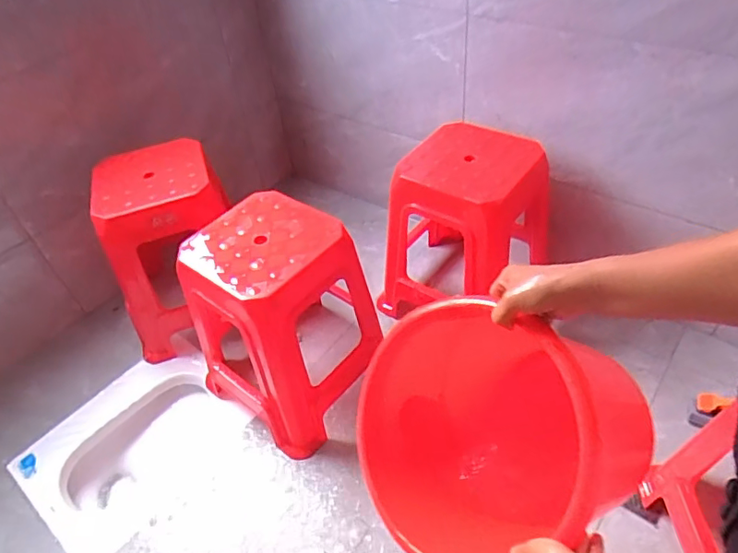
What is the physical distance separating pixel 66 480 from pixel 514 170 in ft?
4.492

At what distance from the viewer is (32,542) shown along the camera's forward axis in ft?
4.033

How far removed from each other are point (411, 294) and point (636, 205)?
25.28 inches

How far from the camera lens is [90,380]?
1503 mm

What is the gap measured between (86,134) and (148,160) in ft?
1.000

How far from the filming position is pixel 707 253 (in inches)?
16.42

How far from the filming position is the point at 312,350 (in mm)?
1558

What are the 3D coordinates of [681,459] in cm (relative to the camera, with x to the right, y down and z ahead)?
(62.6, 36.7, 105.2)

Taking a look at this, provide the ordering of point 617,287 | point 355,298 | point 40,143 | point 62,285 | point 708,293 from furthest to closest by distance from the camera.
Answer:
point 62,285 > point 40,143 > point 355,298 > point 617,287 > point 708,293

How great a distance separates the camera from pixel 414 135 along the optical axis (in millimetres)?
1706

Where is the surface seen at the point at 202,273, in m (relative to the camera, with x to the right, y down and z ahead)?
(-0.351, -0.007, 1.107)

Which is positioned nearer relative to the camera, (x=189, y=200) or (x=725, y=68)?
(x=725, y=68)

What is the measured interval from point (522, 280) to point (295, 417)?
0.867 m

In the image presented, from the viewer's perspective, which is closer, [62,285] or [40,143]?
[40,143]

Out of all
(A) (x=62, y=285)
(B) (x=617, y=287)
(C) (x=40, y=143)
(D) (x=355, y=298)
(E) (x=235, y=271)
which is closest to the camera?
(B) (x=617, y=287)

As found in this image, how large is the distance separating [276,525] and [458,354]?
70.8 centimetres

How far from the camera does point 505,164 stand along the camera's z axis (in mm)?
1279

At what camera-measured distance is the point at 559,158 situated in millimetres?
1410

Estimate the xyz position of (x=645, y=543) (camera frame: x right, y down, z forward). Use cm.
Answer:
(57.8, 55.9, 109.9)

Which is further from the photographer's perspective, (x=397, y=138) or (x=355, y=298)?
(x=397, y=138)

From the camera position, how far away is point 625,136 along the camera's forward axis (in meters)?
1.244

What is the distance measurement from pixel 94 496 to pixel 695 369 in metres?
1.594

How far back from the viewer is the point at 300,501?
121.3 centimetres
